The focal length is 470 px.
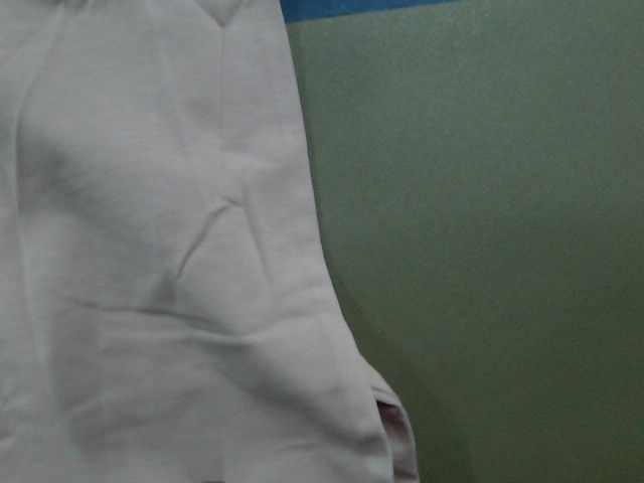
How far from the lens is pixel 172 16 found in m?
0.171

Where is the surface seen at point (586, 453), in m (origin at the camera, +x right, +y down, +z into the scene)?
(0.087, 0.070, 0.153)

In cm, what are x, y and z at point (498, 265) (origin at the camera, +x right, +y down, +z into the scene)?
(6.0, 0.9, 15.8)

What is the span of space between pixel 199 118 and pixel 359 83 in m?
0.059

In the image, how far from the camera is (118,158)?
170 mm

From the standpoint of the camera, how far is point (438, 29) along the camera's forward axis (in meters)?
0.163

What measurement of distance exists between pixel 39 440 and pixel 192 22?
16.2 cm

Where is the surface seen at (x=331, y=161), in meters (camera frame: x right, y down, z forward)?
(0.003, -0.028, 0.165)

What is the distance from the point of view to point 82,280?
16.8 centimetres

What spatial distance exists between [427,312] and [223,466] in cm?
8.9

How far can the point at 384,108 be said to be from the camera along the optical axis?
164 millimetres

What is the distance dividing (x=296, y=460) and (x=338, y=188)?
0.095m

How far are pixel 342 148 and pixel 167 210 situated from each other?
66mm

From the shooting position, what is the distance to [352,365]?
0.519 ft

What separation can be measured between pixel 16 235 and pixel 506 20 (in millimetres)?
192

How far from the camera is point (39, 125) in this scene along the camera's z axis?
0.566 feet

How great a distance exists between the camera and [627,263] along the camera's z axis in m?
0.155

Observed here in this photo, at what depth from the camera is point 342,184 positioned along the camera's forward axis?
0.164 meters
